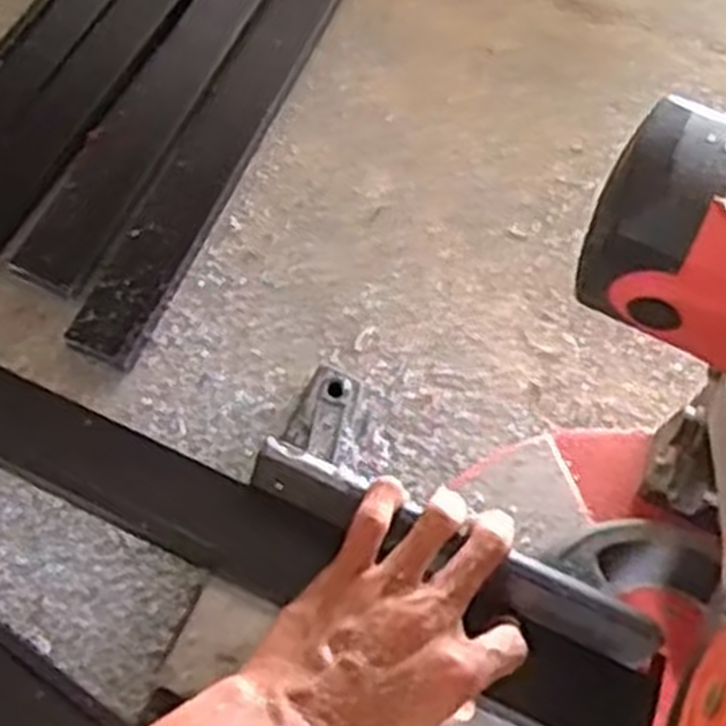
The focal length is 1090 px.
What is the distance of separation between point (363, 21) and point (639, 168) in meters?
0.413

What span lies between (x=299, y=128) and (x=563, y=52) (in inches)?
8.61

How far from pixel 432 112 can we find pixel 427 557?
15.89 inches

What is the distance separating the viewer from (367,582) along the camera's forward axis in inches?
19.39

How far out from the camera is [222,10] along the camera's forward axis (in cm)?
78.7

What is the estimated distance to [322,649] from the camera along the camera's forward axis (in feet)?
1.546

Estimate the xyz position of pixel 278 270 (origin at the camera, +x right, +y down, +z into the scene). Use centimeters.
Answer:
(-5.6, -6.2, 71.9)

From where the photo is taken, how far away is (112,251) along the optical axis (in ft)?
2.274

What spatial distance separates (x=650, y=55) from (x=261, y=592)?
524mm

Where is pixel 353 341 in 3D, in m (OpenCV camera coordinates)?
(-0.007, -0.015, 0.704)

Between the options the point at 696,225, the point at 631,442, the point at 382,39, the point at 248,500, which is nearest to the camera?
the point at 696,225

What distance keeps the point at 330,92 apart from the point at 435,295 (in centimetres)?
17.9

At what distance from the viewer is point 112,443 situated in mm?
564

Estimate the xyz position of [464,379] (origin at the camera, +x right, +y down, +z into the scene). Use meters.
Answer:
(0.064, 0.009, 0.701)

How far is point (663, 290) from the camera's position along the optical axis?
463 mm

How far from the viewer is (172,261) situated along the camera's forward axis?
2.304 feet

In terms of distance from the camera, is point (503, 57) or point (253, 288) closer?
point (253, 288)

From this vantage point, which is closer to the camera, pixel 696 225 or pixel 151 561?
pixel 696 225

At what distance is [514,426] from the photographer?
69.0 centimetres

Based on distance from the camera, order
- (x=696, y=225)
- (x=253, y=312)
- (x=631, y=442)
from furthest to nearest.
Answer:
(x=253, y=312)
(x=631, y=442)
(x=696, y=225)

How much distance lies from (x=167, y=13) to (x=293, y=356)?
0.946ft

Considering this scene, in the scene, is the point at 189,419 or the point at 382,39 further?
the point at 382,39

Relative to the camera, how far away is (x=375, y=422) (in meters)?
0.677
